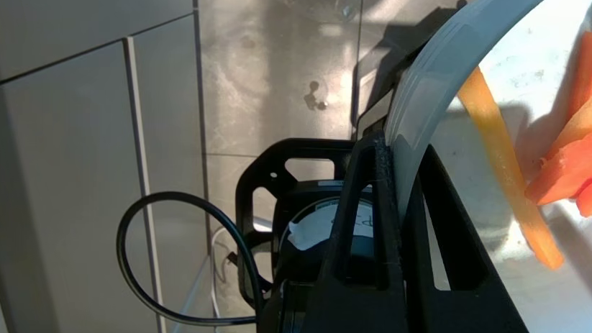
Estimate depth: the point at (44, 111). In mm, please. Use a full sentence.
In camera coordinates, the point at (44, 111) has a depth of 507 mm.
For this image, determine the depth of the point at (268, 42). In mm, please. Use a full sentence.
The range from the camera to the point at (268, 42) is 1050 mm.
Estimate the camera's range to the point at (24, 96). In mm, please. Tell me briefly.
The point at (24, 96) sits 472 mm from the camera.
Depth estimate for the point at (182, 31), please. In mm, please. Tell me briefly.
The point at (182, 31) sits 902 mm from the camera.
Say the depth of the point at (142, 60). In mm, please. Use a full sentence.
The distance between the lens and the point at (142, 60) is 733 mm.
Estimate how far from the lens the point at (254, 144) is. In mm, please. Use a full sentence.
From the viewpoint of this photo, the point at (254, 144) is 1169 mm away.
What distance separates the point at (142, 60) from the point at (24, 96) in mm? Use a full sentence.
The segment joining the point at (142, 60) and the point at (24, 96) has a length of 279 mm.
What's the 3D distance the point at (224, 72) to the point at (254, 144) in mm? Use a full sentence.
A straight line from the point at (224, 72) to the point at (254, 144) would be 187 mm long.
